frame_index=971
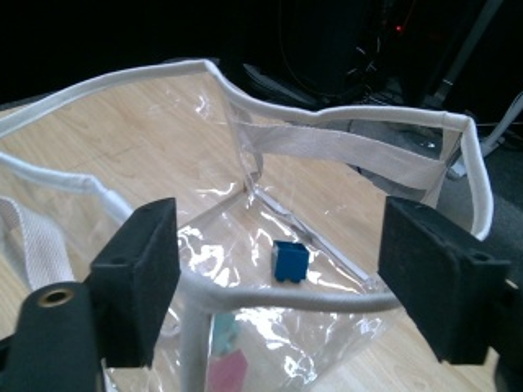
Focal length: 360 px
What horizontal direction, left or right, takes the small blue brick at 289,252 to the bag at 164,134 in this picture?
left
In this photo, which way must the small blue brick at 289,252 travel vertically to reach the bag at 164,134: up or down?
up
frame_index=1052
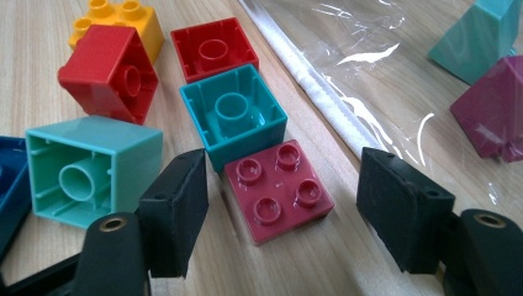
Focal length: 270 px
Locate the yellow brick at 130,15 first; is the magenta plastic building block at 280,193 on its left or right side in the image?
right
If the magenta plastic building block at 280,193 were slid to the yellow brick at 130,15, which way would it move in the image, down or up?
up
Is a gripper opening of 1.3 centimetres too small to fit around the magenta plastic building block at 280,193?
yes
